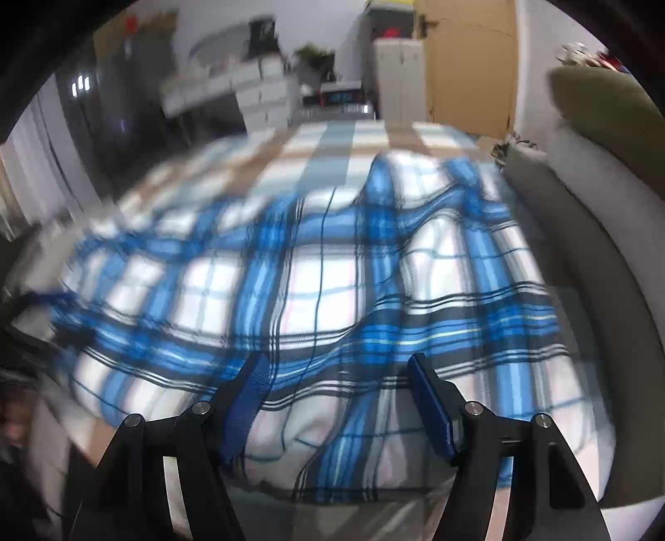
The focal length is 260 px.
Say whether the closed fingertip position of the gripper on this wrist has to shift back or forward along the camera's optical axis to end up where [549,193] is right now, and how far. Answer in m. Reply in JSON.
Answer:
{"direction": "forward", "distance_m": 0.061}

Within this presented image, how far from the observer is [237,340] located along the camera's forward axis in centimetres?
13.4

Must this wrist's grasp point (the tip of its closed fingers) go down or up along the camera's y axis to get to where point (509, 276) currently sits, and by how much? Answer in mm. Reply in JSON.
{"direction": "up", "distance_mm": 43}

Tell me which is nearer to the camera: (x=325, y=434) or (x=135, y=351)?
(x=325, y=434)

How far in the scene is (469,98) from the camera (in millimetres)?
1364

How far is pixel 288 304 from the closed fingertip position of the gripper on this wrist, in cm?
4.3

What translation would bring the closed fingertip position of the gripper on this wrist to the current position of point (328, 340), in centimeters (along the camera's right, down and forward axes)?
(-0.7, -1.0, -0.1)

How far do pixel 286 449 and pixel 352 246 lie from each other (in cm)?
12.4

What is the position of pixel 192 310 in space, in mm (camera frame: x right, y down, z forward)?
(-97, 15, 149)

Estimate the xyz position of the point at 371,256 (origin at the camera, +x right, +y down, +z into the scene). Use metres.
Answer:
(0.020, -0.018, 0.158)

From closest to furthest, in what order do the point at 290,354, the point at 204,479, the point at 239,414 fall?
1. the point at 204,479
2. the point at 239,414
3. the point at 290,354

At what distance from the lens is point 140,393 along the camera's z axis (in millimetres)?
112

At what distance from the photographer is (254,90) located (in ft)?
3.783

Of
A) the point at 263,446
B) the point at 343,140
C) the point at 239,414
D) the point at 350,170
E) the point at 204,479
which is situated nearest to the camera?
the point at 204,479

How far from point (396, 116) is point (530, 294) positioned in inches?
58.54

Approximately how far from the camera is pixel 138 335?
13.9 cm

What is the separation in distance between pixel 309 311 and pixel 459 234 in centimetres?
11.0

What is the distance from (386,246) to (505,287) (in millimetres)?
79

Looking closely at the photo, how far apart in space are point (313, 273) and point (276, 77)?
160.1cm

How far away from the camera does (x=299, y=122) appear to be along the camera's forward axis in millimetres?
1160

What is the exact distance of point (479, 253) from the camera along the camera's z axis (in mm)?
148

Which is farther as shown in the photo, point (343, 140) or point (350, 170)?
point (343, 140)

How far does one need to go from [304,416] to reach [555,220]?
277mm

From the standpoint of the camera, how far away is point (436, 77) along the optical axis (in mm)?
1301

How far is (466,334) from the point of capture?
11.8 cm

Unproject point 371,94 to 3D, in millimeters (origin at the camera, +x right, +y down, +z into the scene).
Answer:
(176, -1072, 1135)

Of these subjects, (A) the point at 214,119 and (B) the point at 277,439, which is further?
(A) the point at 214,119
